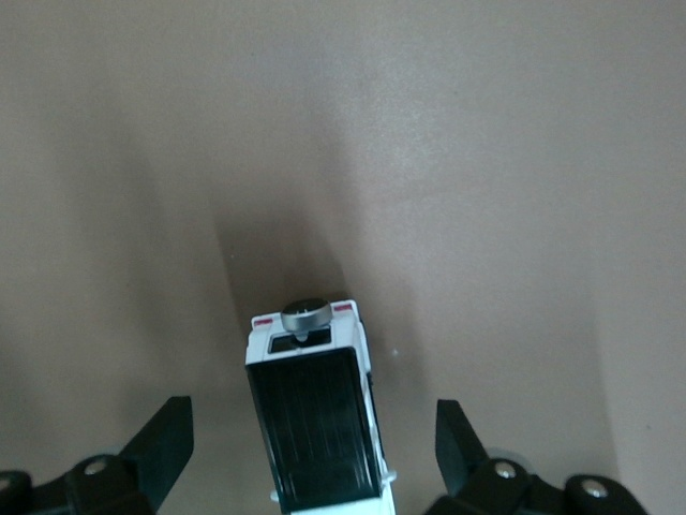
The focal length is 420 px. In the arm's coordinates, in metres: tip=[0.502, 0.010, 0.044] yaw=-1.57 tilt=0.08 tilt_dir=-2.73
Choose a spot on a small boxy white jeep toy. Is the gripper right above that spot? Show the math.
Small boxy white jeep toy: at (315, 424)
Going straight down, the gripper lands at: (318, 410)
Gap right in the picture ≈ -0.001 m
Gap up in the picture ≈ -0.004 m
Picture right, in the arm's axes = (cos(yaw), sin(yaw)) = (cos(-1.57), sin(-1.57)) = (0.001, -1.000)
Picture up, in the arm's axes = (-sin(yaw), cos(yaw)) = (1.000, 0.001)
Move = gap right · picture right + gap up · picture up = -0.001 · (0.001, -1.000) + (-0.004) · (1.000, 0.001) = (-0.004, 0.001) m
Target = tip + move = (0.502, 0.010) + (-0.004, 0.001) = (0.498, 0.011) m
Length of the move = √((-0.004)² + 0.001²) = 0.004 m
Lined up (within 0.02 m)? 0.004 < 0.02, so yes
